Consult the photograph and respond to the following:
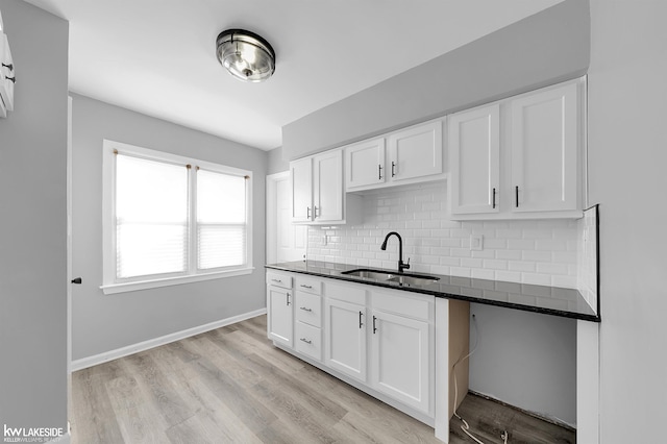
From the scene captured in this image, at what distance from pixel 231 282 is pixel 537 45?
161 inches

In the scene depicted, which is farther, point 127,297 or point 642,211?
point 127,297

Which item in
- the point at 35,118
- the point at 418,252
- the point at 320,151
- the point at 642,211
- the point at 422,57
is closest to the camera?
the point at 642,211

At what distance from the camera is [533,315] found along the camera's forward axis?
182 cm

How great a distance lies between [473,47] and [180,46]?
6.88ft

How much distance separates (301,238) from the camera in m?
3.91

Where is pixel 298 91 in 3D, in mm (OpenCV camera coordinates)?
(-340, -1272, 2457)

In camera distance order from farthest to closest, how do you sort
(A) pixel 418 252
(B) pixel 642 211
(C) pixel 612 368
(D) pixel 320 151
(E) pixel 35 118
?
1. (D) pixel 320 151
2. (A) pixel 418 252
3. (E) pixel 35 118
4. (C) pixel 612 368
5. (B) pixel 642 211

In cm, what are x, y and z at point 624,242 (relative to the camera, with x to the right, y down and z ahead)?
(88, 6, 76)

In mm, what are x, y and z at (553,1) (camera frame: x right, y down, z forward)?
(1267, -1267, 1452)

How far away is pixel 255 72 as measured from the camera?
6.33 feet

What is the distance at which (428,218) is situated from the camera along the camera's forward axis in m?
2.35

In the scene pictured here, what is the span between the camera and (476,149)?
5.93 feet

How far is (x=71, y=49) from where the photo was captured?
6.17 ft

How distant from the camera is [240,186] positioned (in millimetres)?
3965

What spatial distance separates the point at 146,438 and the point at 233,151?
131 inches

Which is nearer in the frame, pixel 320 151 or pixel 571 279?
pixel 571 279

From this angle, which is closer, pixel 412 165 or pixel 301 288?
pixel 412 165

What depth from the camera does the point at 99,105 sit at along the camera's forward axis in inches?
104

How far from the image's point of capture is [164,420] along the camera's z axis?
1.80m

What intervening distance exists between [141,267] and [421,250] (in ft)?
10.3

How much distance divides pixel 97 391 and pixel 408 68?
376cm

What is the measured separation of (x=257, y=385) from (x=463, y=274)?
2.01 meters
